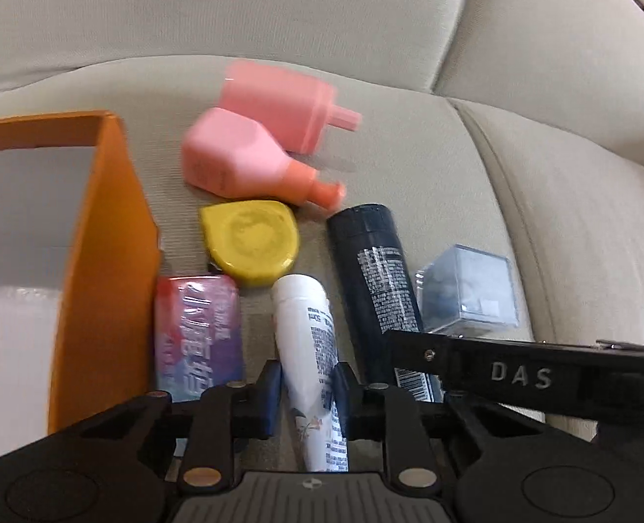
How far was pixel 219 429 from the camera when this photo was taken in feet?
0.250

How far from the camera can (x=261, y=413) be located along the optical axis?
0.310 feet

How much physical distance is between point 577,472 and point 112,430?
10.8 cm

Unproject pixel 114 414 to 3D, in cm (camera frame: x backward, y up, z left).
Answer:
(-7.8, -3.9, 5.4)

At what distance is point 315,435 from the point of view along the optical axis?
0.128 m

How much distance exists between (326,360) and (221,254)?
0.083 meters

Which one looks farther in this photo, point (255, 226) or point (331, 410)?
point (255, 226)

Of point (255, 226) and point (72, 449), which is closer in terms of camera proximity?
point (72, 449)

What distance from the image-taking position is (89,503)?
43mm

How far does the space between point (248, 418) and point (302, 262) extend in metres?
0.131

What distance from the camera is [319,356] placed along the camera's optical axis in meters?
0.140

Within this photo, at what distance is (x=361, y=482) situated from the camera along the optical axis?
59 millimetres

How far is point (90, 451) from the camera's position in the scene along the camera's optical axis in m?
0.058

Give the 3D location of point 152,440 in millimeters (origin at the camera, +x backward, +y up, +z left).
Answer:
(-72, -42, 40)

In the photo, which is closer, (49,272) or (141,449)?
(141,449)

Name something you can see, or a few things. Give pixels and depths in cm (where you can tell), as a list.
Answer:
- white tube [310,329]: 14.5 cm
- orange box [108,250]
- dark blue bottle [374,270]
- yellow tape measure [251,243]
- clear plastic box [469,289]
- sofa backrest [211,14]

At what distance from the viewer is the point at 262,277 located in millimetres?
190

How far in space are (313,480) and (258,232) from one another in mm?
155
